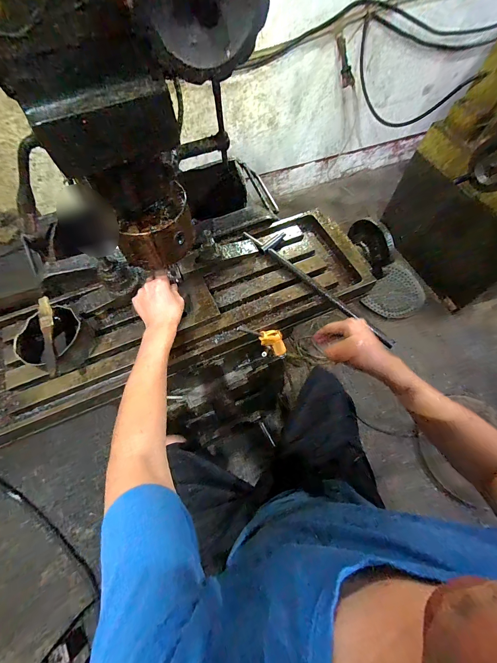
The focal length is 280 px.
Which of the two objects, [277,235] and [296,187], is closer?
[277,235]

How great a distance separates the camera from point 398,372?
0.41 metres

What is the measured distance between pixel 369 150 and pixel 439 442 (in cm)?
220.7

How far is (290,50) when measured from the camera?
1292 mm

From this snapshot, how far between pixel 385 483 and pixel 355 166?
2080 millimetres

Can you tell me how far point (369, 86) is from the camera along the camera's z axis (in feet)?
5.26

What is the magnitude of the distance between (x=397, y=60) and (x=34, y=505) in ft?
9.18

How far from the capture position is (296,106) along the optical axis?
1.54 metres

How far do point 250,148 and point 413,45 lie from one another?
97.3cm

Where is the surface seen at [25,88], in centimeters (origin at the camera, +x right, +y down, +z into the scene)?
(-17.5, -19.1, 22.1)

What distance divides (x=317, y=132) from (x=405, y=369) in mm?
1810

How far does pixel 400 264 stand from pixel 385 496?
1.25 meters

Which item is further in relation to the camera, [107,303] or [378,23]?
[378,23]

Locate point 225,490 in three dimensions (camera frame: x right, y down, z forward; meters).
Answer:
(-0.048, 0.331, 0.585)

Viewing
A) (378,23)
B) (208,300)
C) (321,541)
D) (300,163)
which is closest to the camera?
(321,541)

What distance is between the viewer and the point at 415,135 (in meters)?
1.95

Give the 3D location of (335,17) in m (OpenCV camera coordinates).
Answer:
(0.385, -1.390, 1.242)

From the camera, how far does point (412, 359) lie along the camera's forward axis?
71.37 inches

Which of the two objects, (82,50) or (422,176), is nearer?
(82,50)

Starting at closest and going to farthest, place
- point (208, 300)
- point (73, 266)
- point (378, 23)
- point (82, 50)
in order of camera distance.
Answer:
point (82, 50) < point (208, 300) < point (73, 266) < point (378, 23)

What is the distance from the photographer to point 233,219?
0.64 m

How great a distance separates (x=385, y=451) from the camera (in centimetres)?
128.2

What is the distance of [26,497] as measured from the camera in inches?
46.24
